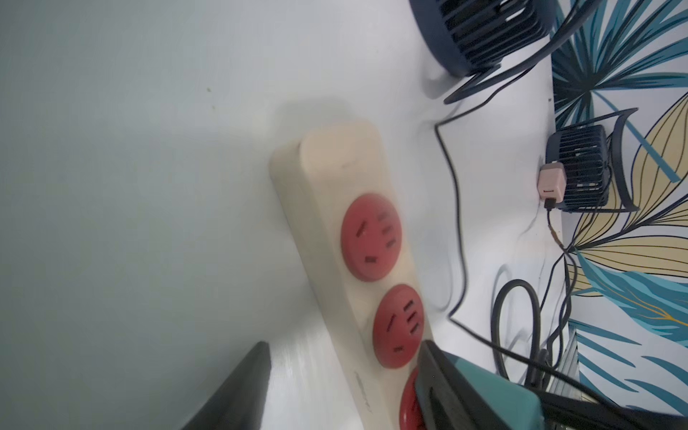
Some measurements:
Seen from the wrist camera, the power strip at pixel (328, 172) is offset from the fingertips by 0.6 cm left.
The axial distance from the jaws to the power strip is 2.8 cm.
In the gripper's frame, the power strip's up/down displacement from the approach line is 5.9 cm up.
